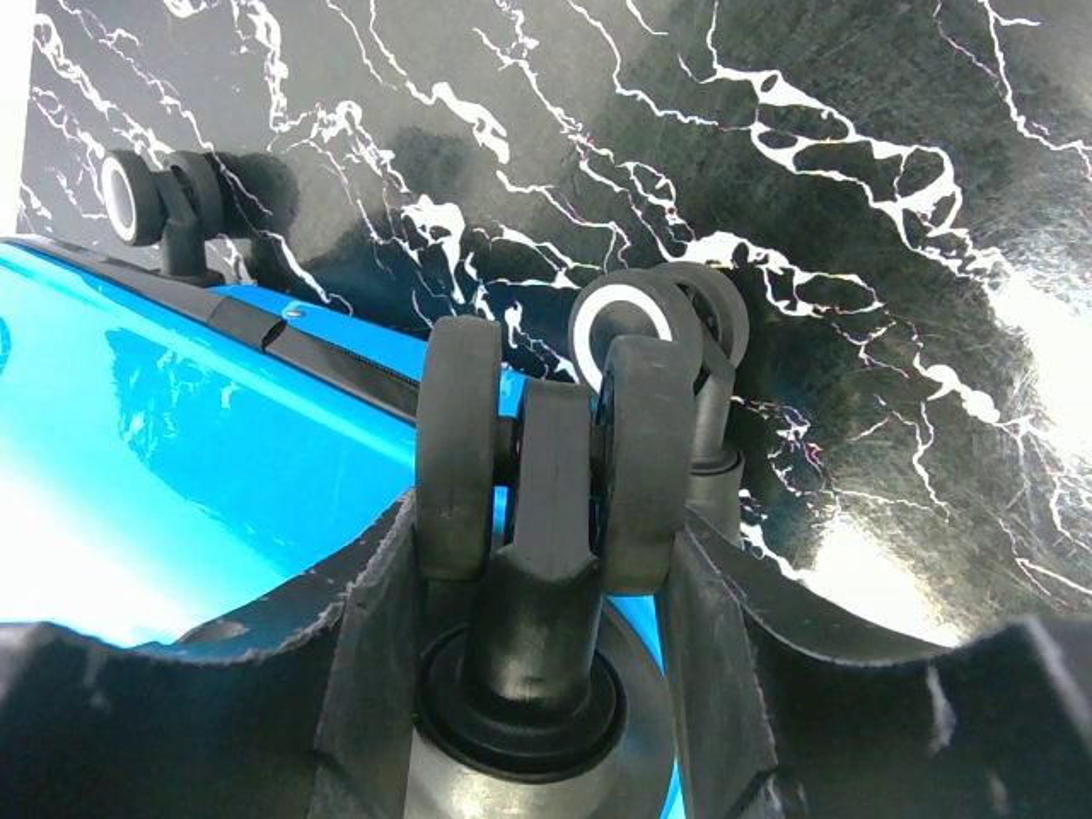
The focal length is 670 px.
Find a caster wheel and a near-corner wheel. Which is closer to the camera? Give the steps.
Caster wheel: pixel (645, 400), depth ≈ 11.7 cm
Near-corner wheel: pixel (198, 180), depth ≈ 39.1 cm
Depths: 11.7 < 39.1
Closer to the camera: caster wheel
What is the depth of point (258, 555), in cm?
19.6
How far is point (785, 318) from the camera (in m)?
0.265
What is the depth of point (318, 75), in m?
0.347
